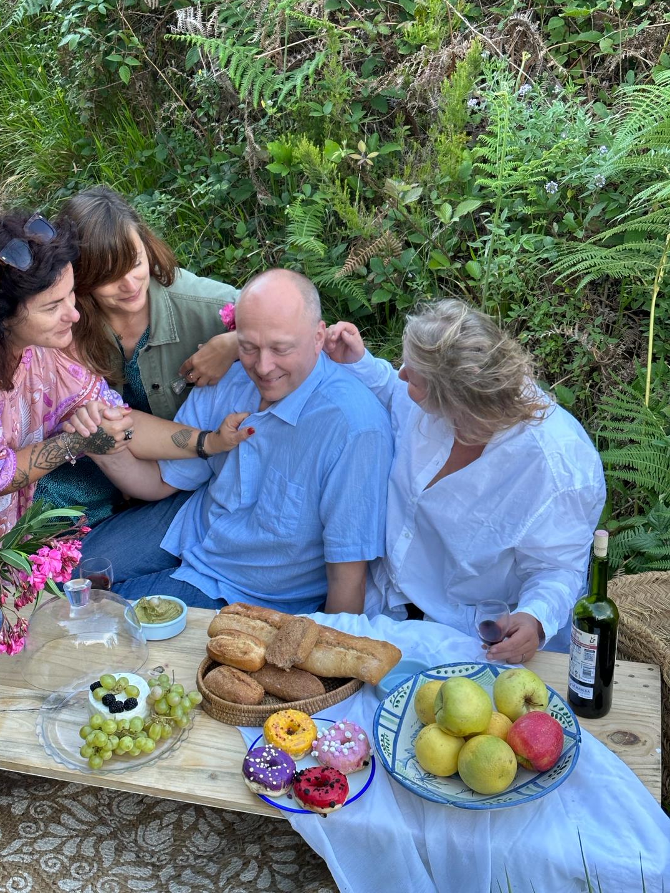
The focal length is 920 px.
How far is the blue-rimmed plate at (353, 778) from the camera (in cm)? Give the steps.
Opposite edges: (248, 750), (372, 750)
Physical size ~ 30.5 cm
Apparent size = 372 - 248 = 124 px
Distance = focal length * physical size / apparent size = 920 * 30.5 / 124 = 226.3 cm
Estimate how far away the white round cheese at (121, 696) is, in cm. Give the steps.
Opposite edges: (88, 694), (149, 694)
Physical size ~ 16.6 cm
Apparent size = 149 - 88 = 61 px
Distance = focal length * physical size / apparent size = 920 * 16.6 / 61 = 250.4 cm
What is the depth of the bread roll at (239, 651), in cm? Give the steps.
Opposite edges: (207, 642), (265, 660)
Physical size ~ 17.2 cm
Apparent size = sqrt((265 - 207)**2 + (660 - 642)**2) = 61 px
Distance = focal length * physical size / apparent size = 920 * 17.2 / 61 = 259.4 cm
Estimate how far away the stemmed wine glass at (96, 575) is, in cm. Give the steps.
Opposite edges: (78, 573), (112, 573)
Physical size ~ 10.7 cm
Apparent size = 112 - 78 = 34 px
Distance = focal length * physical size / apparent size = 920 * 10.7 / 34 = 289.5 cm
